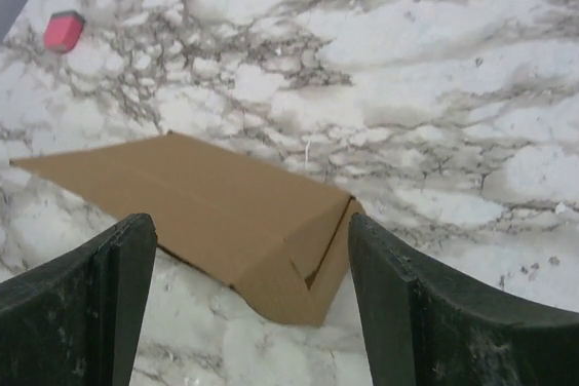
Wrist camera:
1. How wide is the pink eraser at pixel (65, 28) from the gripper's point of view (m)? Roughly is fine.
0.04 m
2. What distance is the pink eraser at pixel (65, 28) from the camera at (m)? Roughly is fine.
0.57 m
